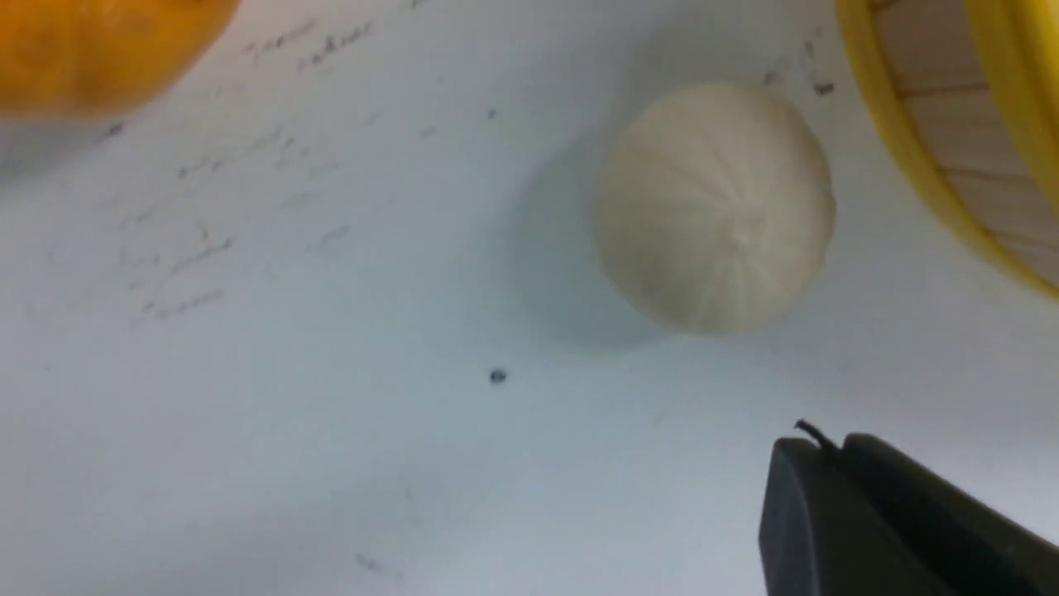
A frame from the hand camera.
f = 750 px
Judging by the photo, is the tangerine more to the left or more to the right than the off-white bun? left
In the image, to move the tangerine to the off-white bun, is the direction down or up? down
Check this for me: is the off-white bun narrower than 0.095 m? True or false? true
